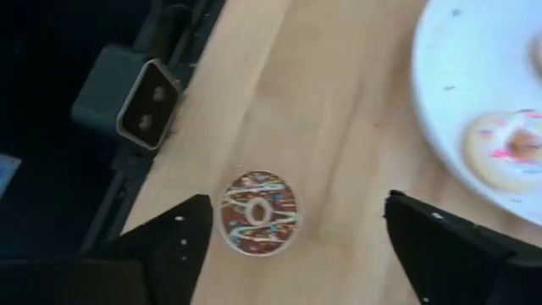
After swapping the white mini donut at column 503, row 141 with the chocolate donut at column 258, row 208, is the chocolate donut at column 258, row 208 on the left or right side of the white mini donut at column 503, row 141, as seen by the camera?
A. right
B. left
A. right
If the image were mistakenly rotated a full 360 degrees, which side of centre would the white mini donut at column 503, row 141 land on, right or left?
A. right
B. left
A. right
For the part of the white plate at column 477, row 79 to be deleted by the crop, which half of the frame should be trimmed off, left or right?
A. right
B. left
A. right
